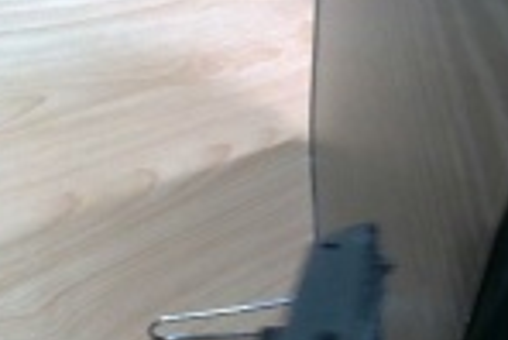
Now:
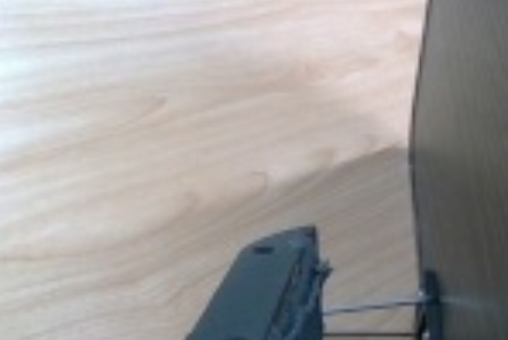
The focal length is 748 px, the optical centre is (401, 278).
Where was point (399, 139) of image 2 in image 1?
[300, 131]
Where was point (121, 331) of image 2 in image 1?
out of view
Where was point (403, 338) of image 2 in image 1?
hidden
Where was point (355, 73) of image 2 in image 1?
[256, 65]
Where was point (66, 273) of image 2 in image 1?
out of view
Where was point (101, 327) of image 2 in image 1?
out of view
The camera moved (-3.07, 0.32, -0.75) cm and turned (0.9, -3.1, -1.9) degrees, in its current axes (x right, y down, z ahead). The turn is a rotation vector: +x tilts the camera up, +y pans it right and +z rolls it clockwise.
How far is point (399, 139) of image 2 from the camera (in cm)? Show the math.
Match in image 1: (300, 131)
Lens distortion: small
Without the rotation = (300, 131) rotated by (-0.9, 3.1, 1.9) degrees = (346, 141)
Parallax in x = 346 − 399 = -53 px
Pixels from centre = 346 − 401 = -55 px
Depth = (focal length × move right − pixels from centre × move ahead) ÷ parallax = (748 × (-3.07) − (-55) × (-0.75)) ÷ (-53) = (-2296.36 − 41.25) ÷ (-53) = -2337.61 ÷ (-53) = 44.1 cm
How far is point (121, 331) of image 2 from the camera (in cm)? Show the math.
Match in image 1: out of view, so can't triangulate
Depth ≈ 28.7 cm
